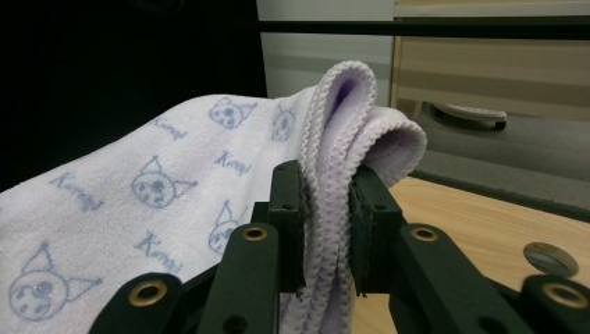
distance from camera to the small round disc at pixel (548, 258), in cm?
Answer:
Its depth is about 34.3 centimeters.
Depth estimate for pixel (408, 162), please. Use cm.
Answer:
Its depth is about 11.7 centimeters.
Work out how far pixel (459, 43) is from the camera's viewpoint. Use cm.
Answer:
Approximately 115.5 centimeters.
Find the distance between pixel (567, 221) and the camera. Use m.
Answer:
Its depth is about 0.384 meters.
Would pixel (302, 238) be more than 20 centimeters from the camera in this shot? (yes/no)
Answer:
no
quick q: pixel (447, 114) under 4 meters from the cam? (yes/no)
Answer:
yes
